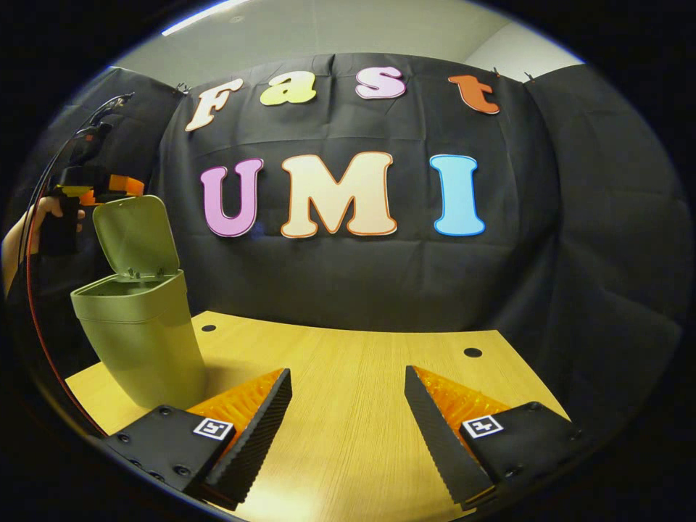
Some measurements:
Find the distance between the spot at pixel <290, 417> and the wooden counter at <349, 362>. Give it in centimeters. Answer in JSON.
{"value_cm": 22.8}
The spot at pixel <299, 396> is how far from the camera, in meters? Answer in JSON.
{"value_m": 0.366}
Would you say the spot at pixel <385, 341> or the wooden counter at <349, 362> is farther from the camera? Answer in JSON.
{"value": "spot at pixel <385, 341>"}
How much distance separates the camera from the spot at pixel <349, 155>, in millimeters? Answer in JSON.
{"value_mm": 658}
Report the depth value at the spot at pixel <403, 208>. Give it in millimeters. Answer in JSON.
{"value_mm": 651}
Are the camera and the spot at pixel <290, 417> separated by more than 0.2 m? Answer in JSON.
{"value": true}
